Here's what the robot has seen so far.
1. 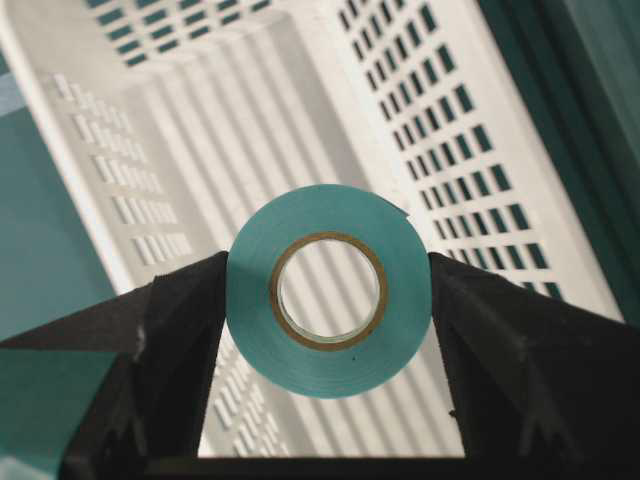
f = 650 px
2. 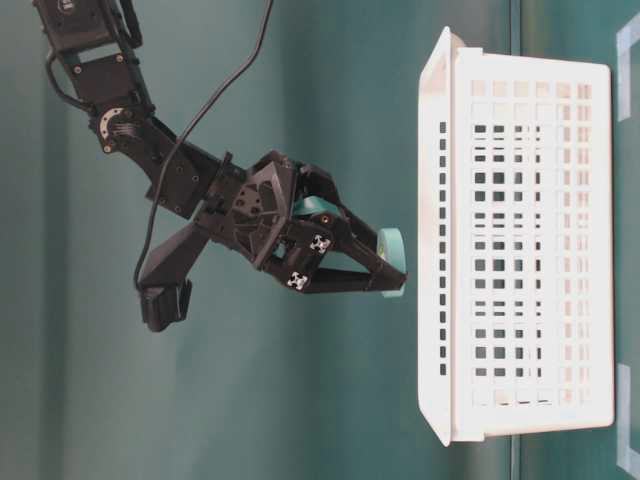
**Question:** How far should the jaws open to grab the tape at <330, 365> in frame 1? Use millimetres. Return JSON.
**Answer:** {"estimate_mm": 46}

